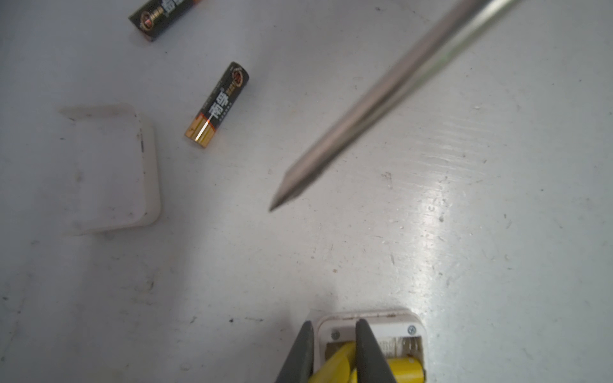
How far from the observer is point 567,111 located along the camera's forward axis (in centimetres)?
13.2

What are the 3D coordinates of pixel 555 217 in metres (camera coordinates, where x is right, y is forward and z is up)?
(0.133, 0.125, -0.005)

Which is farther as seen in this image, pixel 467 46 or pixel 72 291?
pixel 467 46

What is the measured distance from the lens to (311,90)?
12.0cm

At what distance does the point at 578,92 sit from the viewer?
0.13 m

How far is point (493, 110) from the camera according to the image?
0.13 metres

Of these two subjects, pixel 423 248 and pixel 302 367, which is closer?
pixel 302 367

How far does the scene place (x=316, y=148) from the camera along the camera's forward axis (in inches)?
4.61

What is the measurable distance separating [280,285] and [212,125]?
8.3cm

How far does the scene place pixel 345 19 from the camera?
12.5 centimetres

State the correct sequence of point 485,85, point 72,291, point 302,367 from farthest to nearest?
1. point 485,85
2. point 72,291
3. point 302,367

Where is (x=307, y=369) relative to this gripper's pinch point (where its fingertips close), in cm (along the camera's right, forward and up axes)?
(-0.6, -2.5, 0.2)

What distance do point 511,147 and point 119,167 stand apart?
213 mm

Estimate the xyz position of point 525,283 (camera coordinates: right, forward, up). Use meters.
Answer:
(0.111, 0.120, -0.040)

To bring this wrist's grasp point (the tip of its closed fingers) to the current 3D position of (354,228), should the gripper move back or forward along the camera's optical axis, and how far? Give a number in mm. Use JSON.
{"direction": "forward", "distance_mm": 21}

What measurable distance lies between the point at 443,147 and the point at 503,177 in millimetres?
39

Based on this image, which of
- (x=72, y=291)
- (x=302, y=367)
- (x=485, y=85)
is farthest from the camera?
(x=485, y=85)

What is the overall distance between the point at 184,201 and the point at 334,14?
129 mm

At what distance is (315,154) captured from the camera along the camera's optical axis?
11.7 centimetres

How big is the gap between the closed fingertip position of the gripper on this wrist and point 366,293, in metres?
0.03

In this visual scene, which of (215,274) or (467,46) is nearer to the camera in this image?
(215,274)

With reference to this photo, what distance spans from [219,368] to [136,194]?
0.292ft

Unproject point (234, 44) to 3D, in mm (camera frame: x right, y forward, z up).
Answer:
(-51, 119, 84)

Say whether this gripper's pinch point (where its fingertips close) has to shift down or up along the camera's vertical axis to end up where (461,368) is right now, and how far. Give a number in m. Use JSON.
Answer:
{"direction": "down", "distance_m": 0.029}

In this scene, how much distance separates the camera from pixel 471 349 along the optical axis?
0.11 metres

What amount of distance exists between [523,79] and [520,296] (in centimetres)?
12.1

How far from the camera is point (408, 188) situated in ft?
0.39
